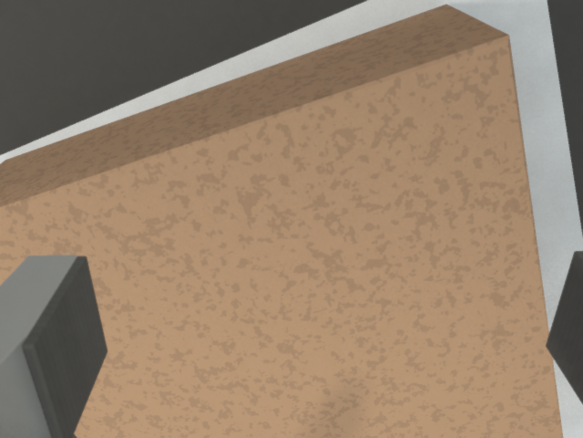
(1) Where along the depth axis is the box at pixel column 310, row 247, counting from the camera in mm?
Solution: The estimated depth of the box at pixel column 310, row 247 from the camera is 150 millimeters.
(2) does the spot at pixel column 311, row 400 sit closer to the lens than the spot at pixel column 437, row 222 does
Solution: no
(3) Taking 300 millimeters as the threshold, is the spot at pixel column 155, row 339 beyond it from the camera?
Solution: no
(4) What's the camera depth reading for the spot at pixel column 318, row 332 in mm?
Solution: From where the picture was taken, the spot at pixel column 318, row 332 is about 165 millimeters away.
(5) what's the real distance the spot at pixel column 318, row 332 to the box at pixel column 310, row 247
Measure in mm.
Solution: The distance of the spot at pixel column 318, row 332 from the box at pixel column 310, row 247 is about 32 millimeters.
